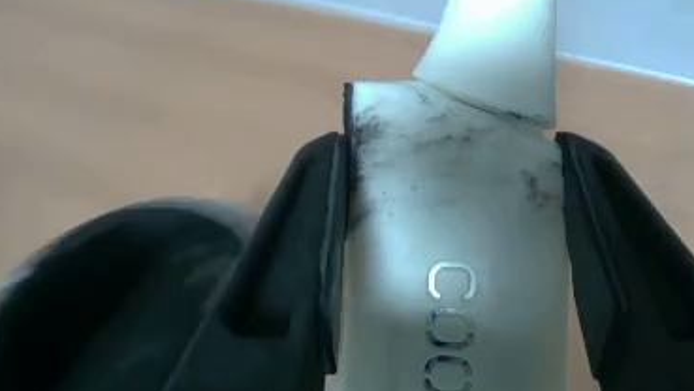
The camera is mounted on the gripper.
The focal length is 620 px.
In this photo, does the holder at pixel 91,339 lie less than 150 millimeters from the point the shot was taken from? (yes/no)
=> No.
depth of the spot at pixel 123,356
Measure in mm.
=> It's 279 millimeters away.
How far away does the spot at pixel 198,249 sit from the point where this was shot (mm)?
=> I'd say 307 millimeters.
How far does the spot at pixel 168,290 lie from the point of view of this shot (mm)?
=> Close to 296 millimeters.
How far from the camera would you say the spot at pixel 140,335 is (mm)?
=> I'd estimate 284 millimeters.
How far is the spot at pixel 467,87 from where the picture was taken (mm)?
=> I'd say 144 millimeters.
